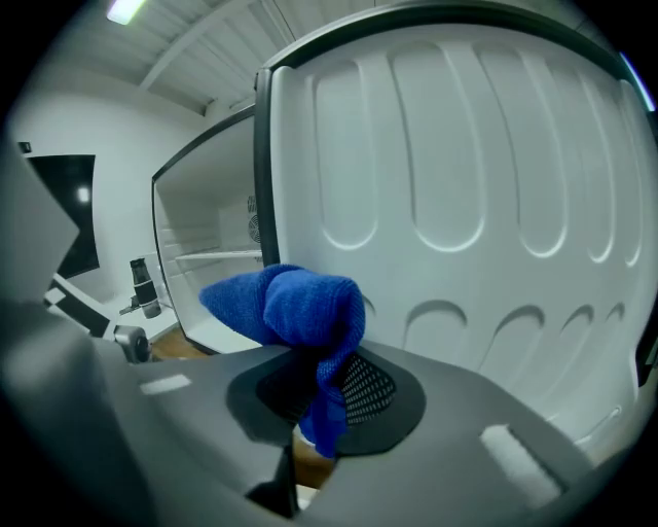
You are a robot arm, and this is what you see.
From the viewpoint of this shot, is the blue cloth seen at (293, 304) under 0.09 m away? Yes.
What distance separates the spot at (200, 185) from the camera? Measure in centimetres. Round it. That's 32 cm.
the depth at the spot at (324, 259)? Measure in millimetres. The depth is 113 mm.
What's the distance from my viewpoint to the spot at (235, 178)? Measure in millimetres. I'd say 347 mm.
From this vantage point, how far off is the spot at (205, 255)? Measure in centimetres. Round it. It's about 27 cm away.
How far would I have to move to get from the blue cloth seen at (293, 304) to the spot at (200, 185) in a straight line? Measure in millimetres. I'd say 482 mm.
